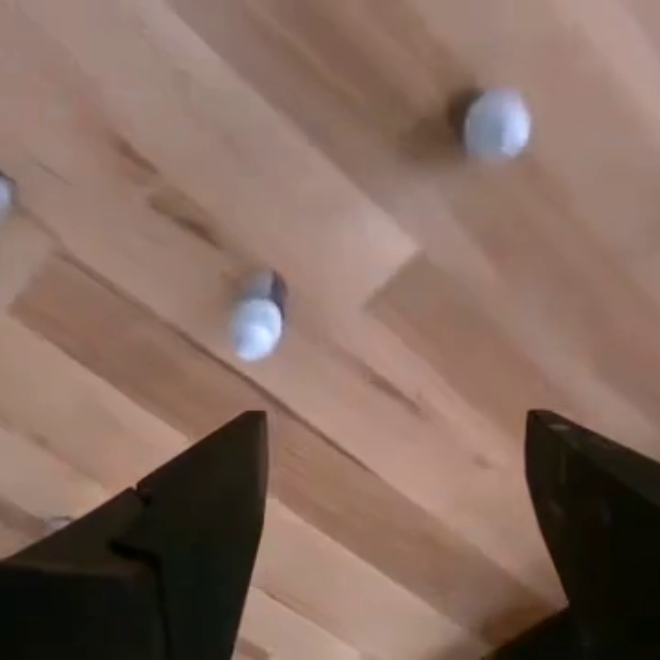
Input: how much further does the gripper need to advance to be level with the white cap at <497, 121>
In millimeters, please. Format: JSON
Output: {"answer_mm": 86}
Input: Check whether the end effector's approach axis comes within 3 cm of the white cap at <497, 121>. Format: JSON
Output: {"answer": false}
